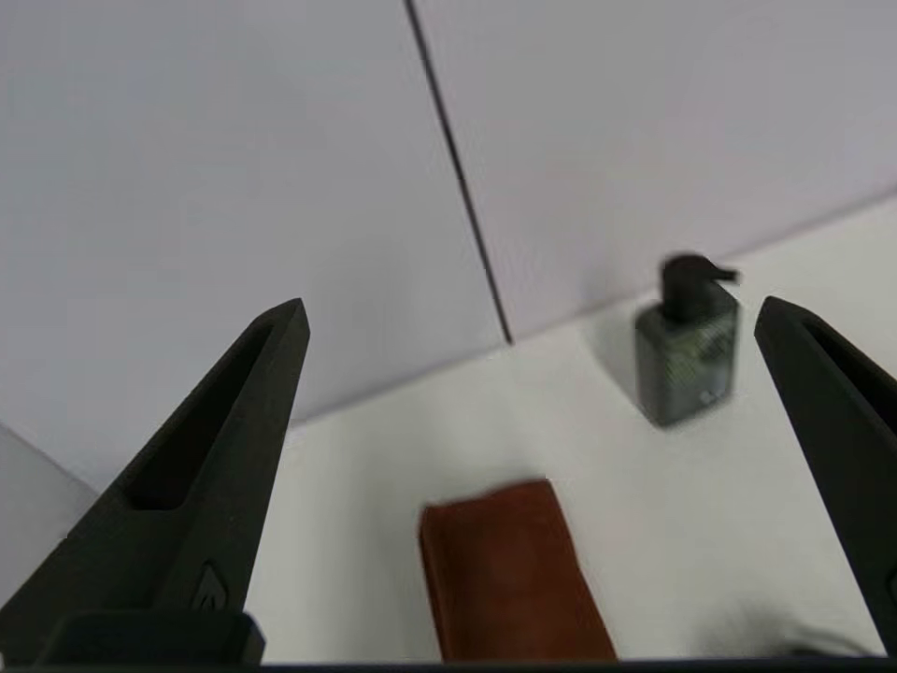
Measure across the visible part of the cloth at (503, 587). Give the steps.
Physical size ≈ 9.6 cm
Endpoints: (431, 607), (579, 567)
Size in pixels = √((579 - 431)² + (607 - 567)²) = 153 px
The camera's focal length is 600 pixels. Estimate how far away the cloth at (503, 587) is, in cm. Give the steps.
Depth = focal length · physical size / size in pixels = 600 · 9.6 / 153 = 37.6 cm
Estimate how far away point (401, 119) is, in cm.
38.8
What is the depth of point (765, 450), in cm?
43.0
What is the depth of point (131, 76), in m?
0.328
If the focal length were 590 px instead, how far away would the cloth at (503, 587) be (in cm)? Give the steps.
Depth = focal length · physical size / size in pixels = 590 · 9.6 / 153 = 37.0 cm
